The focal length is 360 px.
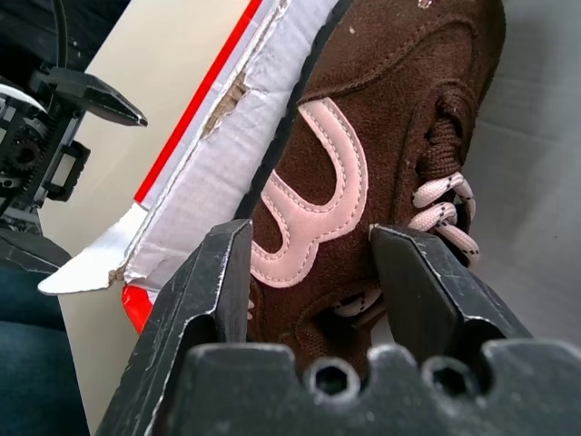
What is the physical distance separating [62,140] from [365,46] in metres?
0.18

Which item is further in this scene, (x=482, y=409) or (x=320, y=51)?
(x=320, y=51)

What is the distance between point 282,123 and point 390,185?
0.07 metres

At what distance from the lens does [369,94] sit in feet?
0.44

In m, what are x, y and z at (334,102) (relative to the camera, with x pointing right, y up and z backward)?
(0.019, 0.045, -0.140)

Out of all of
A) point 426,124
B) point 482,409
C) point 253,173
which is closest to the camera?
point 482,409

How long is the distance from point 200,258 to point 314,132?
0.09 metres

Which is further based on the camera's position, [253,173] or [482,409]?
[253,173]

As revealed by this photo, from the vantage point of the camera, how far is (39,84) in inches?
7.76

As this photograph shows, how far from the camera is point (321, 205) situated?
13.7 cm

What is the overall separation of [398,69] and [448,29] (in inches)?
0.96

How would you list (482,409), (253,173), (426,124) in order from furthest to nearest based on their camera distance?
(253,173) > (426,124) > (482,409)

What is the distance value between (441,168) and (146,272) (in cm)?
13.2

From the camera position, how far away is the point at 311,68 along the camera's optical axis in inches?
6.59

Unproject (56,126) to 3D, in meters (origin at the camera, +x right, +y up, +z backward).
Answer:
(-0.135, 0.054, -0.208)

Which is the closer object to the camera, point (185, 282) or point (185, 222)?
point (185, 282)

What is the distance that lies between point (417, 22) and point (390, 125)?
0.134 feet

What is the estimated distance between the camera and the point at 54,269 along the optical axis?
0.18m

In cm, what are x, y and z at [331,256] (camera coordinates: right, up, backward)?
(1.7, -1.4, -12.9)

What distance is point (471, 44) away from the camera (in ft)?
0.45

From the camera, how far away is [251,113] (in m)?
0.16

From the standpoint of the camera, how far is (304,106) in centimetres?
14.8

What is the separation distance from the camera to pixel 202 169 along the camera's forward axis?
0.16 metres
